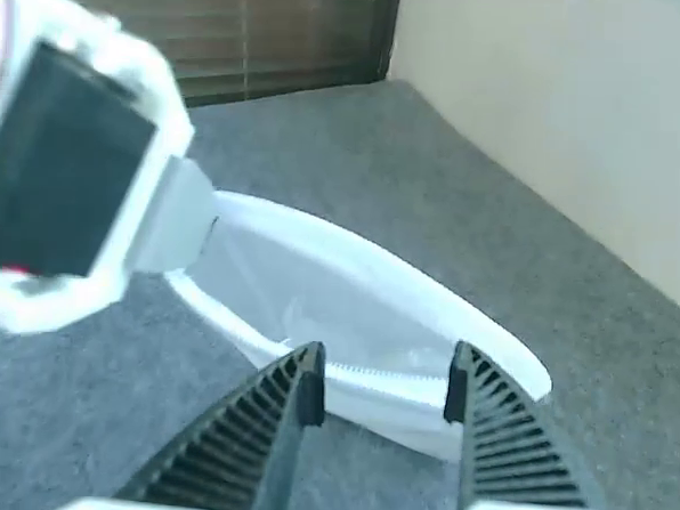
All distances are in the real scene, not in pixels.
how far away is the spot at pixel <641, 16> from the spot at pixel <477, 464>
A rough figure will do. Around 42 cm.
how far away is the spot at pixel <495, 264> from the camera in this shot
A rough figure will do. Around 45 cm.
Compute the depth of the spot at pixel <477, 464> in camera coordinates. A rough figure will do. Around 8 cm.
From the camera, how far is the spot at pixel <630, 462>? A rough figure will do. Around 32 cm.
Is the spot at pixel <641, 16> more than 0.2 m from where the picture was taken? Yes.
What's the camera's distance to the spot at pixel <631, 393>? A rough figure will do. Around 36 cm.
